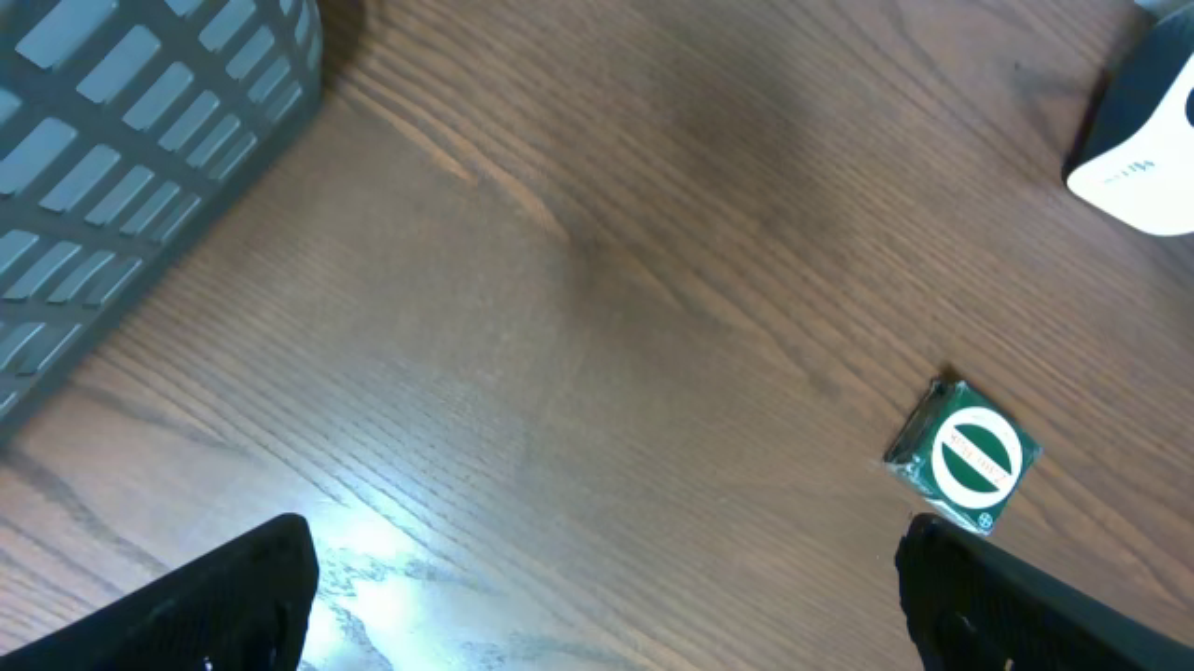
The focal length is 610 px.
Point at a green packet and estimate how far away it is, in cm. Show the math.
Location: (963, 453)
Edge pixels: (931, 503), (993, 407)
Span in pixels = √((993 - 931)² + (503 - 407)²) = 114 px
Physical span ≈ 6.6 cm
Depth = focal length × physical span / span in pixels = 610 × 6.6 / 114 = 35.3 cm
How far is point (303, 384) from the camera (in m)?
0.314
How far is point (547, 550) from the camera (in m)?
0.325
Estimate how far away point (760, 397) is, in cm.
34.9
